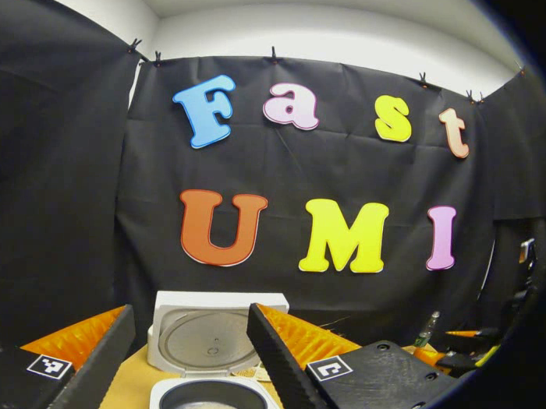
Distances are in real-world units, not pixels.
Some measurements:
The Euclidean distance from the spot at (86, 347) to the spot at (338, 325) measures 0.95 metres.
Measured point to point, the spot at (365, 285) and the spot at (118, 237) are 0.96 metres apart.
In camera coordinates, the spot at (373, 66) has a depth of 1.01 metres.
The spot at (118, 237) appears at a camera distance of 0.79 metres.
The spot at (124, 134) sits 0.83 metres from the camera.
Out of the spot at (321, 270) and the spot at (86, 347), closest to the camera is the spot at (86, 347).
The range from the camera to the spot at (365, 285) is 0.86 metres.
